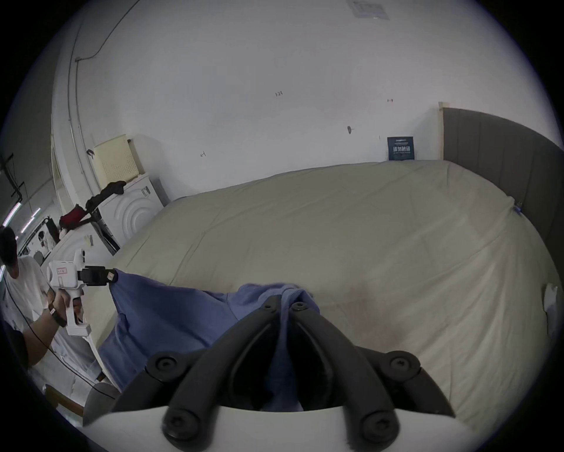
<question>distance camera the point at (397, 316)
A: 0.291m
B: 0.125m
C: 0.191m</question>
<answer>C</answer>
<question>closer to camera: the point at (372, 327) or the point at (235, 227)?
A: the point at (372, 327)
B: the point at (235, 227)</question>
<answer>A</answer>
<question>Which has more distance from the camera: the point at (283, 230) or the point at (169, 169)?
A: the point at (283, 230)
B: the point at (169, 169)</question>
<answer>B</answer>
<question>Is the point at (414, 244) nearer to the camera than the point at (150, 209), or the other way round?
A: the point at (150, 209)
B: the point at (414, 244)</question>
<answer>B</answer>
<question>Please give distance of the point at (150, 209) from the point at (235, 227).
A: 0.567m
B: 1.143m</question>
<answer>B</answer>
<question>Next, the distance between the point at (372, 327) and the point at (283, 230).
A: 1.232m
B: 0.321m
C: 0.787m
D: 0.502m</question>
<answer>B</answer>
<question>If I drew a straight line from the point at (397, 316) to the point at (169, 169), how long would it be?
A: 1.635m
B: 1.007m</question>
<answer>A</answer>
